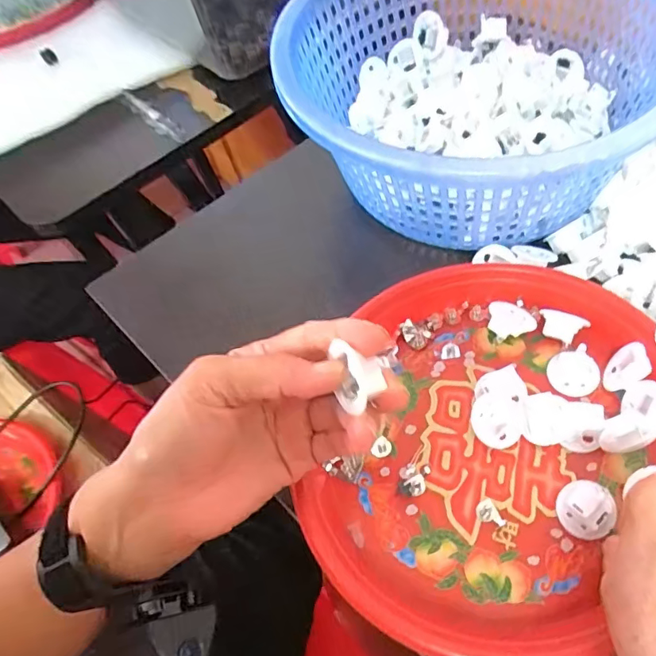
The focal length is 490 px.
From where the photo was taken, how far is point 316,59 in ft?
1.35

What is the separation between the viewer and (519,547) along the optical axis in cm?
24.8

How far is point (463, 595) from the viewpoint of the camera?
24.2 centimetres

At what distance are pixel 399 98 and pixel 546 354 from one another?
0.837 feet

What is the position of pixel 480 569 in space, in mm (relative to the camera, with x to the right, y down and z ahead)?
(85, 133, 246)

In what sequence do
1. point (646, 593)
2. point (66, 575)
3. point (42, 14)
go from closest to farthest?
point (646, 593)
point (66, 575)
point (42, 14)

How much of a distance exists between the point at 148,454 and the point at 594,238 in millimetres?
311

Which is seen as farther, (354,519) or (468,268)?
(468,268)

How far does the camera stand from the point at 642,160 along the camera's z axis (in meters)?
0.36

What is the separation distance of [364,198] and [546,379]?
18.7 cm

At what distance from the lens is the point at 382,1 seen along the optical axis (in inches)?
17.19

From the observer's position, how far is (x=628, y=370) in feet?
0.91

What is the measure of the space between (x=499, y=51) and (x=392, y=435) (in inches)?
13.71

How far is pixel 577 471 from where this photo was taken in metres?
0.26

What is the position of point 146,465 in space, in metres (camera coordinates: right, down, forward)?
(-0.075, 0.061, 0.223)

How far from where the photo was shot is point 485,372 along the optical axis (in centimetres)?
31.4

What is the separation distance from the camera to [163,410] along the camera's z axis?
0.22m

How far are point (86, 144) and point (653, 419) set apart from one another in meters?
0.55

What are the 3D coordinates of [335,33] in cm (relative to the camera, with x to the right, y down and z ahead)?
(1.3, -22.4, 42.5)

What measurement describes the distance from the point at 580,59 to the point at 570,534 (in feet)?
1.28

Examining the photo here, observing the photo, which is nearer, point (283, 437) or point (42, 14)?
point (283, 437)

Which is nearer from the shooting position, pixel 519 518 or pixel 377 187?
pixel 519 518

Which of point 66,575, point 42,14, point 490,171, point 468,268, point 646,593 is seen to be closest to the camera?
point 646,593
